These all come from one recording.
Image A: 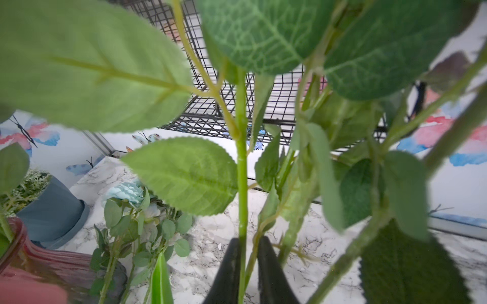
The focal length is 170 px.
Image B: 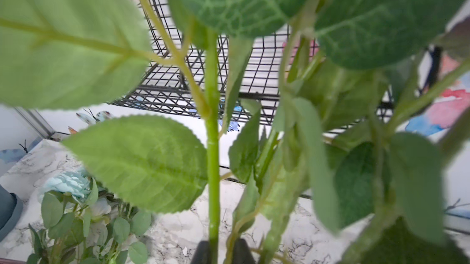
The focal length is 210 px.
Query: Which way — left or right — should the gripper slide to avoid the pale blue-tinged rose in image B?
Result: Right.
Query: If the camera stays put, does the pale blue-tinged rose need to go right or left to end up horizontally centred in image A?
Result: Right.
